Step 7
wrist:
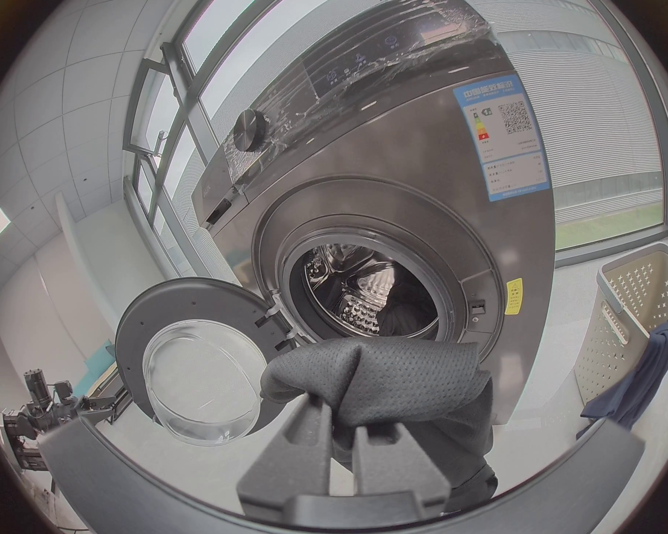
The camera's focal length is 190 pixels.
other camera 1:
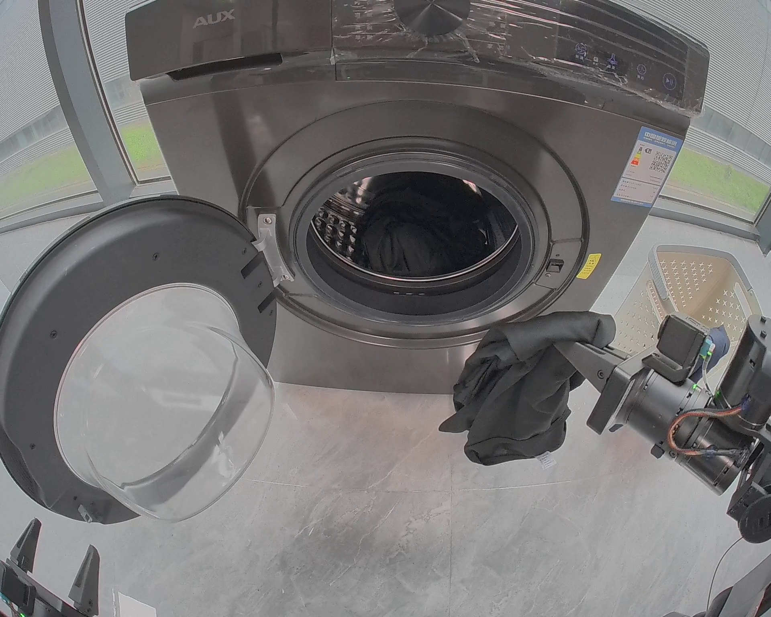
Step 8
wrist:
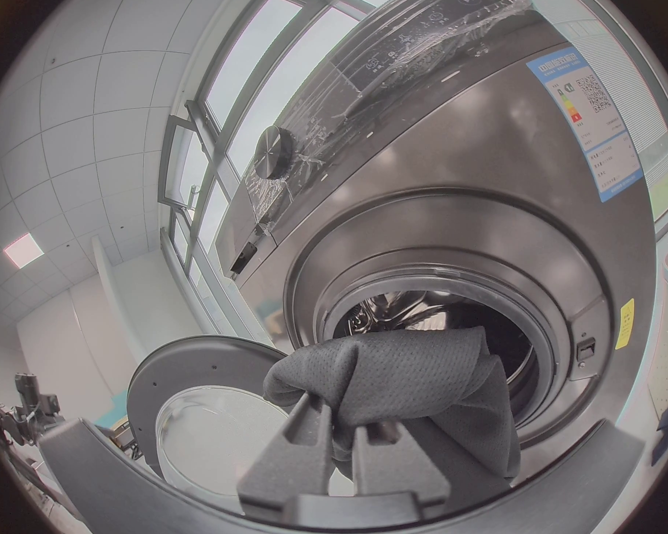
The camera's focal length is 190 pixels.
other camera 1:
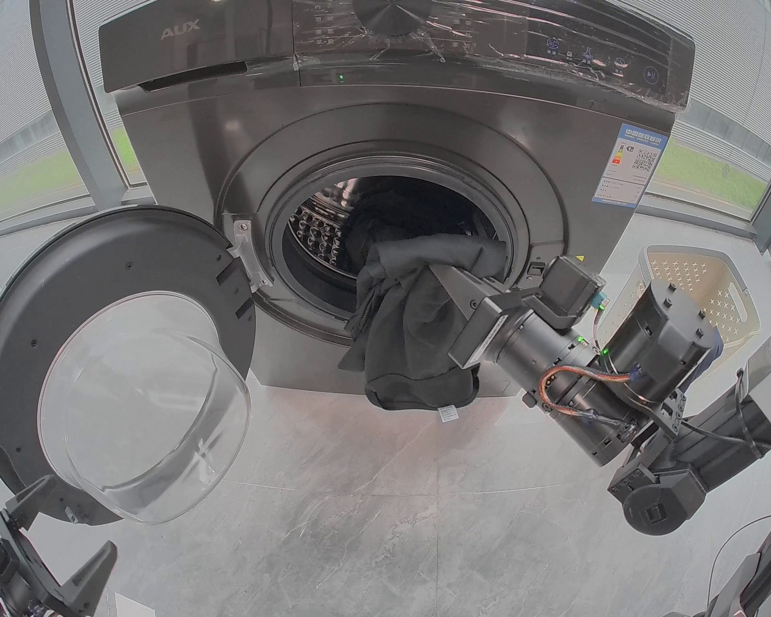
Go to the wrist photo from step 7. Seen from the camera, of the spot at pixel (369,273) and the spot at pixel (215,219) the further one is the spot at pixel (369,273).
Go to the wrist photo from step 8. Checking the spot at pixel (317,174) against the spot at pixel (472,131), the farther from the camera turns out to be the spot at pixel (317,174).
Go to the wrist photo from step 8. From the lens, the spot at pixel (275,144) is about 17.5 centimeters away.
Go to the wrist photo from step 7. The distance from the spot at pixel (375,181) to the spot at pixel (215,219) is 34.6 centimeters.
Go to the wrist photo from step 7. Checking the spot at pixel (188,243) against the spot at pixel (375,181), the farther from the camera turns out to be the spot at pixel (188,243).
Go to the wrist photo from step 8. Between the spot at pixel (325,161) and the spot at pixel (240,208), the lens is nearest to the spot at pixel (325,161).
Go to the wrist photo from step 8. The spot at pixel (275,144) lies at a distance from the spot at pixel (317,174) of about 6.0 centimeters.
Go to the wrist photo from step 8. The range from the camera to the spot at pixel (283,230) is 23.1 centimeters.
